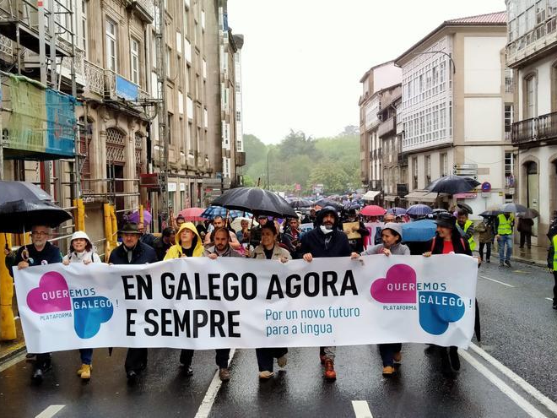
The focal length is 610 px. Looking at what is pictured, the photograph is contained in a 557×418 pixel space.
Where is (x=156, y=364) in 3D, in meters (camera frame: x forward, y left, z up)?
(7.80, 1.58, -2.01)

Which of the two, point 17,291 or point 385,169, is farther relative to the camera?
point 385,169

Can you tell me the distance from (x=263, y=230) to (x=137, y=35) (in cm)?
2049

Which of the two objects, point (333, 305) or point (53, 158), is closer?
point (333, 305)

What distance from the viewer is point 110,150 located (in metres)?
22.1

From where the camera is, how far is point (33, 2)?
575 inches

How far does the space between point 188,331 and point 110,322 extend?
944 millimetres

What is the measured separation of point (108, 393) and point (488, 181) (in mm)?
41847

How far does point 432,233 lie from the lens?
9917 millimetres

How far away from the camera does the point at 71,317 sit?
7.10m

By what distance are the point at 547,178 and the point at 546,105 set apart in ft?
11.2

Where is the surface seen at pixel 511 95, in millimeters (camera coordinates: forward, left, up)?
(44727, -16912, 8268)

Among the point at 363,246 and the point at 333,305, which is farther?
the point at 363,246

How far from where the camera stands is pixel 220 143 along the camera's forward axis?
47.6 m

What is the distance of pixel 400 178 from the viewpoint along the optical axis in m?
61.9

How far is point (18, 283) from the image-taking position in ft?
23.3

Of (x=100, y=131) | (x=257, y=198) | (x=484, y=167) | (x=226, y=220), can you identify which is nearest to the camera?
(x=257, y=198)

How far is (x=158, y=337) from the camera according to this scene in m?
7.06

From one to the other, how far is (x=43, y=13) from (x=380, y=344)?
33.1 ft

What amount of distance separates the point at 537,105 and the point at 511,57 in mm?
3528

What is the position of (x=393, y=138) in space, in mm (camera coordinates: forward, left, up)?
(66099, -12426, 7660)

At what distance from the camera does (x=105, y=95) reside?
20.5 meters

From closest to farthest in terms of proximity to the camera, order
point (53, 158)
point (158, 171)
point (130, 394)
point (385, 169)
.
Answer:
point (130, 394), point (53, 158), point (158, 171), point (385, 169)
